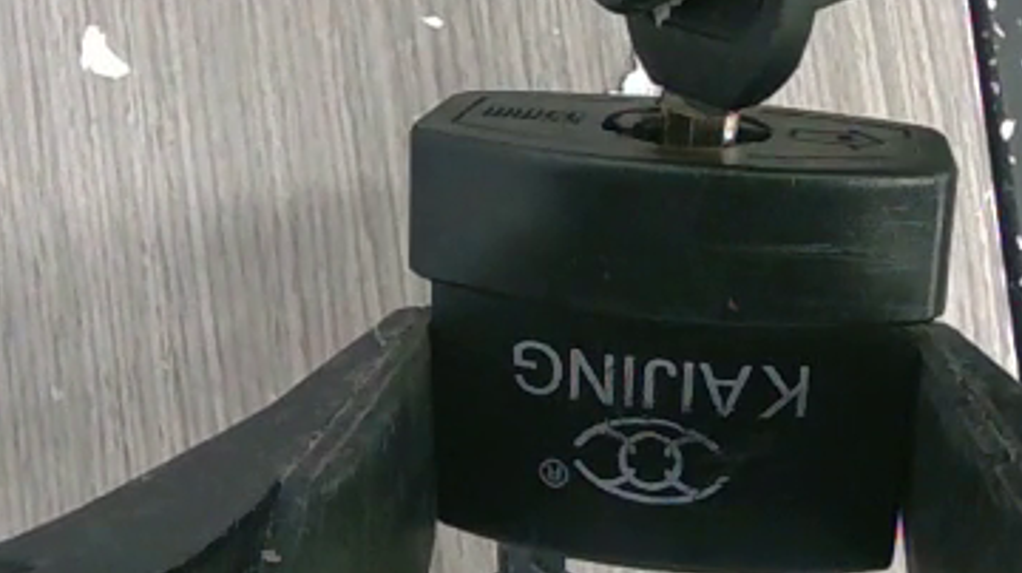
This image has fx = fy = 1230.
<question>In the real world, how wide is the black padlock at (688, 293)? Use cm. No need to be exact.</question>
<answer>approx. 5 centimeters</answer>
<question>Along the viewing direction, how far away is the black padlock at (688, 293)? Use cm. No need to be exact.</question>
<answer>approx. 12 centimeters</answer>
